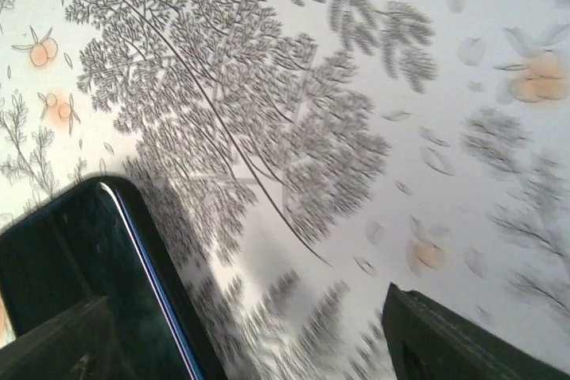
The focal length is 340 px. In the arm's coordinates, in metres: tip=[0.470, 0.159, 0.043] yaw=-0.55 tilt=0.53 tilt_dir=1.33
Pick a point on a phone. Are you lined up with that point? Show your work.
Phone: pixel (81, 250)
Spot straight below the gripper: (272, 287)
Offset right in the picture: about -0.071 m
Offset up in the picture: about 0.014 m
Picture right, in the arm's axes = (cos(yaw), sin(yaw)) = (cos(-0.55), sin(-0.55)) = (0.853, -0.523)
Picture up, in the arm's axes = (-sin(yaw), cos(yaw)) = (0.523, 0.853)
Move = offset right * picture right + offset up * picture up = -0.071 * (0.853, -0.523) + 0.014 * (0.523, 0.853) = (-0.053, 0.049) m
Goal = tip + move = (0.470, 0.159) + (-0.053, 0.049) = (0.417, 0.208) m
Distance to move = sqrt((-0.053)^2 + 0.049^2) = 0.072 m
Lined up (within 0.02 m)? 0.072 >= 0.02, so no
